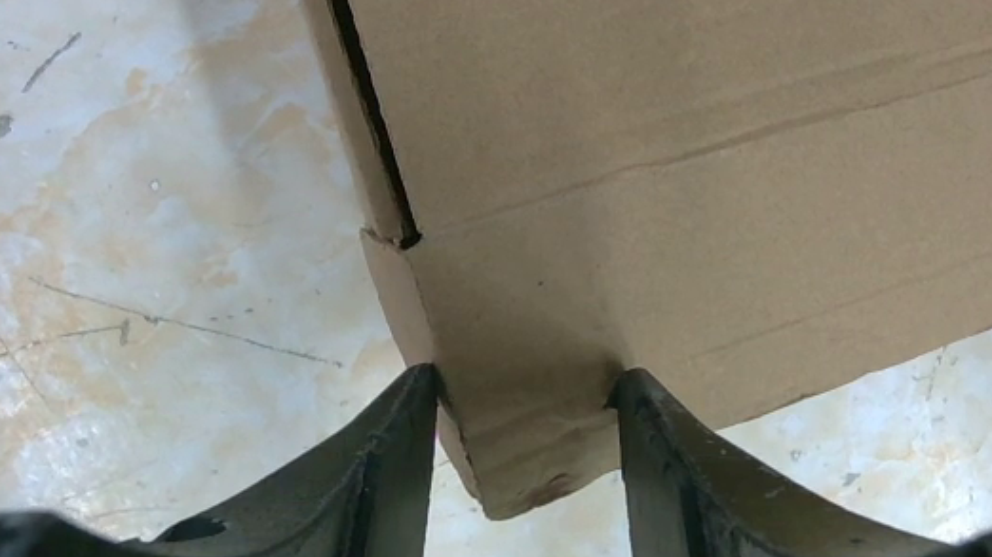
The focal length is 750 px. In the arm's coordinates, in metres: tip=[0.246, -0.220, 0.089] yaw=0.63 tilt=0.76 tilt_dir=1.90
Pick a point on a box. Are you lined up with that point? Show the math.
Box: at (740, 116)
Spot straight below the gripper: (536, 389)
Offset right in the picture ≈ 0.040 m
Offset up in the picture ≈ 0.054 m
Picture right, in the arm's axes = (cos(yaw), sin(yaw)) = (cos(0.63), sin(0.63)) = (0.808, 0.589)
Picture up, in the arm's axes = (-sin(yaw), cos(yaw)) = (-0.589, 0.808)
Move = offset right × picture right + offset up × picture up = 0.040 × (0.808, 0.589) + 0.054 × (-0.589, 0.808) = (0.001, 0.067) m
Target = tip + move = (0.246, -0.220) + (0.001, 0.067) = (0.247, -0.153) m
Distance to move = √(0.001² + 0.067²) = 0.067 m
Lined up (within 0.02 m)? 0.067 ≥ 0.02, so no
